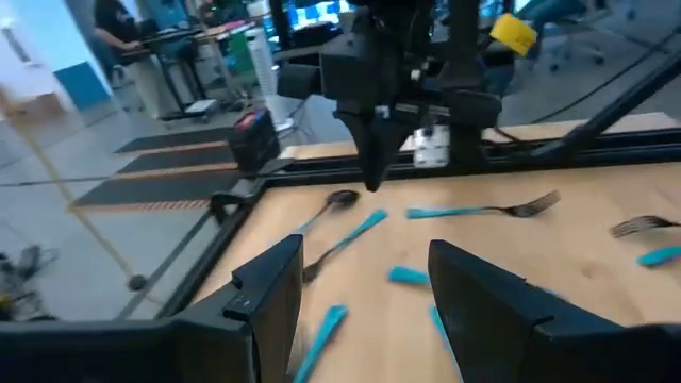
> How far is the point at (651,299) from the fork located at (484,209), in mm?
Straight line: 202 mm.
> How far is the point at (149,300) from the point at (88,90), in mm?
Straight line: 4588 mm.
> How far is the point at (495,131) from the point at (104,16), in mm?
Straight line: 4073 mm.
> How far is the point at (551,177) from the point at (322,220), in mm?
Straight line: 358 mm.
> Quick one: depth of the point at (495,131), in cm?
It's 64.3 cm away.
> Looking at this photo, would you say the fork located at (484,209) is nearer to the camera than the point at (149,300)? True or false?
True.
